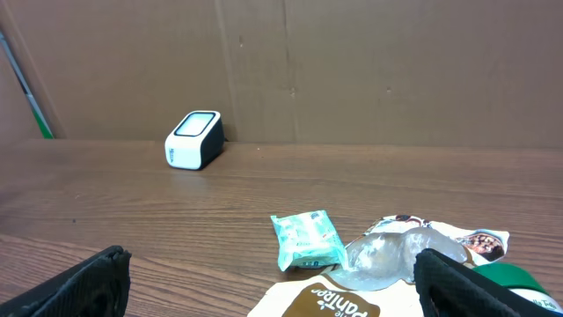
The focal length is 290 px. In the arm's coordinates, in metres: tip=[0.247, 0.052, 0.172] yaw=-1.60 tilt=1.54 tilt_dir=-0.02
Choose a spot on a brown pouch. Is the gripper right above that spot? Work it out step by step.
Brown pouch: pixel (325, 301)
Where the gripper would land: below the image
Error right in the image ≈ 0.025 m
Error up in the image ≈ 0.088 m
Image right, in the arm's axes = (cos(yaw), sin(yaw)) = (cos(-1.60), sin(-1.60)) = (-0.029, -1.000)
Image up, in the arm's axes = (-sin(yaw), cos(yaw)) = (1.000, -0.029)
Move = error right × image right + error up × image up = 0.025 × (-0.029, -1.000) + 0.088 × (1.000, -0.029) = (0.087, -0.028) m
New position = tip + move = (0.247, 0.052) + (0.087, -0.028) = (0.334, 0.024) m
Distance to move = √(0.087² + (-0.028)²) = 0.091 m
Lined up (within 0.02 m)? 0.091 ≥ 0.02, so no
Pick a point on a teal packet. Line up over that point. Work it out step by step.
Teal packet: pixel (305, 239)
Where the gripper would land: below the image
Error right in the image ≈ 0.015 m
Error up in the image ≈ 0.179 m
Image right, in the arm's axes = (cos(yaw), sin(yaw)) = (cos(-1.60), sin(-1.60)) = (-0.029, -1.000)
Image up, in the arm's axes = (-sin(yaw), cos(yaw)) = (1.000, -0.029)
Move = error right × image right + error up × image up = 0.015 × (-0.029, -1.000) + 0.179 × (1.000, -0.029) = (0.179, -0.020) m
New position = tip + move = (0.247, 0.052) + (0.179, -0.020) = (0.426, 0.032) m
Distance to move = √(0.179² + (-0.020)²) = 0.180 m
Lined up before moving (within 0.02 m)? 0.180 ≥ 0.02, so no
